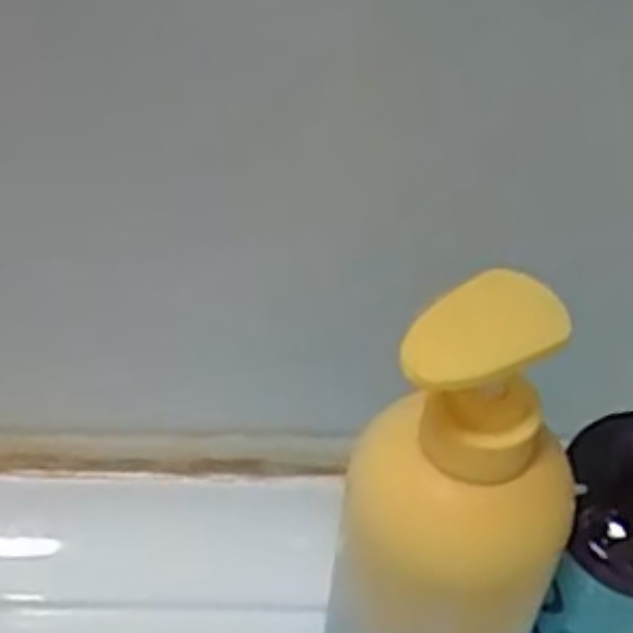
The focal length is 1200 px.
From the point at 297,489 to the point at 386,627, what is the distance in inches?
5.82

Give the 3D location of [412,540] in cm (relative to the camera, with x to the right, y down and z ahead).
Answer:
(3.1, 7.3, 39.1)

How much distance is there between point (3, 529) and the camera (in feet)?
1.732

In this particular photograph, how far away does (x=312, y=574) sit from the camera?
53.9 centimetres

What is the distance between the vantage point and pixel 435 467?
37.6 cm

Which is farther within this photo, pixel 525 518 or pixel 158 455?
pixel 158 455

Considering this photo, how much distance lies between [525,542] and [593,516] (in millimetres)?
58

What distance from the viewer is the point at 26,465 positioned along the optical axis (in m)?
0.542

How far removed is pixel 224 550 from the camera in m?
0.541

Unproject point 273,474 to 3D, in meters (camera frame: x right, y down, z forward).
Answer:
(-0.019, 0.072, 0.550)

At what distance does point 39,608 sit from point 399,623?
19.4cm

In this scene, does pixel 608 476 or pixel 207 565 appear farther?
pixel 207 565

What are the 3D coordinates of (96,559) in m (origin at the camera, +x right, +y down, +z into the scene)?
(-0.097, 0.107, 0.534)

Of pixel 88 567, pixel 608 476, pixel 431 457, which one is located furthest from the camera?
pixel 88 567

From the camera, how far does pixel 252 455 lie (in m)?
0.545

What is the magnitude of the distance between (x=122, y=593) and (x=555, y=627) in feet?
0.637

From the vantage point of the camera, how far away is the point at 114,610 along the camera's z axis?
53.2 cm

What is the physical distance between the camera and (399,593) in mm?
401

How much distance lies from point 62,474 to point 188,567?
0.231 feet

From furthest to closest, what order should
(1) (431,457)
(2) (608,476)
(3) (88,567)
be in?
(3) (88,567)
(2) (608,476)
(1) (431,457)

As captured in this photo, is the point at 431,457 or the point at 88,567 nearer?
the point at 431,457

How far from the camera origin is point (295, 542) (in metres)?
0.542

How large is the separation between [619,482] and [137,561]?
0.230 m
